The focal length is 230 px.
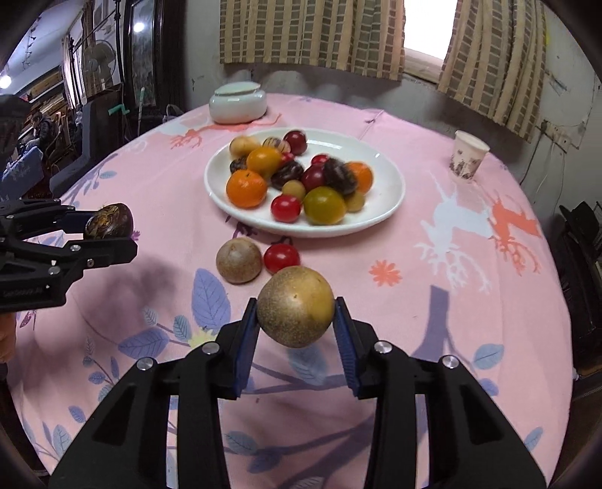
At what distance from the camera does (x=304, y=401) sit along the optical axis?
0.453ft

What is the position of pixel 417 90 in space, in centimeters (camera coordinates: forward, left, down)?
(73.7, -51.4, -67.0)

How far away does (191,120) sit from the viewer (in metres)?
0.47

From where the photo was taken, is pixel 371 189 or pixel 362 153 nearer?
pixel 371 189

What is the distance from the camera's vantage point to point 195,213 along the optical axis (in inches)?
10.21

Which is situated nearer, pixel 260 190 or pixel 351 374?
pixel 351 374

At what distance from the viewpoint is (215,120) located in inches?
18.14

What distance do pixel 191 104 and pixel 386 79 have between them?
1.25 m

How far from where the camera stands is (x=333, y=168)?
8.73 inches

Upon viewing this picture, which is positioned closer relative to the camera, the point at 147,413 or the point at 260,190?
the point at 147,413

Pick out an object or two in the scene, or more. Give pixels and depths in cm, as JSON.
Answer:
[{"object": "plate", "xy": [391, 195], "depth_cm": 26.6}, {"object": "worktop", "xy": [432, 301], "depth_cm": 19.2}, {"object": "tan round fruit", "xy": [295, 305], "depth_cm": 10.1}]

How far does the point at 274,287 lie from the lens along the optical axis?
0.11m

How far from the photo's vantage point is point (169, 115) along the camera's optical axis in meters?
1.03

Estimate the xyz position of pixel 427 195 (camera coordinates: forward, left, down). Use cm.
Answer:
(30.3, -19.5, -7.6)

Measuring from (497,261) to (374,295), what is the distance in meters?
0.19

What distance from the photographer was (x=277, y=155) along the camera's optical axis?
25.6cm

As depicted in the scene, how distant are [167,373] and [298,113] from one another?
558mm

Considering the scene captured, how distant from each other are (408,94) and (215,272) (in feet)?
3.44
